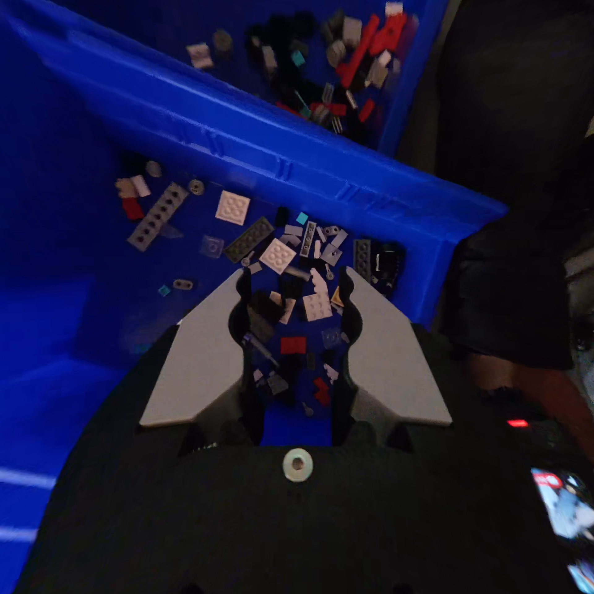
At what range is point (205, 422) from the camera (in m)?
0.064

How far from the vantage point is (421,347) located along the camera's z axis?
0.083 m

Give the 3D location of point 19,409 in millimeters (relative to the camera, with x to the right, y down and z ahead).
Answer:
(-170, 69, 153)

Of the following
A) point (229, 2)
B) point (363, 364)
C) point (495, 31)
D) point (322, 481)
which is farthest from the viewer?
point (229, 2)

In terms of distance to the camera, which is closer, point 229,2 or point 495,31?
point 495,31

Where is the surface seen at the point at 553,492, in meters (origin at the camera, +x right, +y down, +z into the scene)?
(0.125, 0.095, 0.122)

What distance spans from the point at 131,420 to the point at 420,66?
0.908 ft

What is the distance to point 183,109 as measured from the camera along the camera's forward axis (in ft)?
0.454

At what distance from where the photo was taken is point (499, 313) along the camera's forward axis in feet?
0.616

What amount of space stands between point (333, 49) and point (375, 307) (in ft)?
0.803

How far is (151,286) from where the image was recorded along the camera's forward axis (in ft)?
0.714

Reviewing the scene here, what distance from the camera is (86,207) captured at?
0.614 feet

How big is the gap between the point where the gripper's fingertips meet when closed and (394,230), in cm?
10.3

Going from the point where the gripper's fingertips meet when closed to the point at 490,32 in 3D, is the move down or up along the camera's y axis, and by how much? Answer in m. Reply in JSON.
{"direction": "up", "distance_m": 0.165}

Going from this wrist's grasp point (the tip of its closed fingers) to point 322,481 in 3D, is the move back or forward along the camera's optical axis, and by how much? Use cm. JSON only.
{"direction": "back", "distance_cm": 10.4}

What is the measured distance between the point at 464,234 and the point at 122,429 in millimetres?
220

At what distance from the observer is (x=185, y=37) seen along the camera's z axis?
0.693 ft

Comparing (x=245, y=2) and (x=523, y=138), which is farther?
(x=245, y=2)

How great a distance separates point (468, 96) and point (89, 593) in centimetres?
29.0

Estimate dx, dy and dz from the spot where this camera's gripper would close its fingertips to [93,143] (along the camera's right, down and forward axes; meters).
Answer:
(-0.145, -0.093, 0.025)

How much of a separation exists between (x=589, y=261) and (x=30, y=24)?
1.486ft

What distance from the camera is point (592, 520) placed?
11.1 cm

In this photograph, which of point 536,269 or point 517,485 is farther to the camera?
point 536,269

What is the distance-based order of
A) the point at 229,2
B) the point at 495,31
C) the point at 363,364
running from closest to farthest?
the point at 363,364 → the point at 495,31 → the point at 229,2

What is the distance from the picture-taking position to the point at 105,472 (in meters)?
0.053

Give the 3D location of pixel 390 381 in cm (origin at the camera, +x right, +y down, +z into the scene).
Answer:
(2.7, 2.4, 7.2)

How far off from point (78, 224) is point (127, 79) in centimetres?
11.0
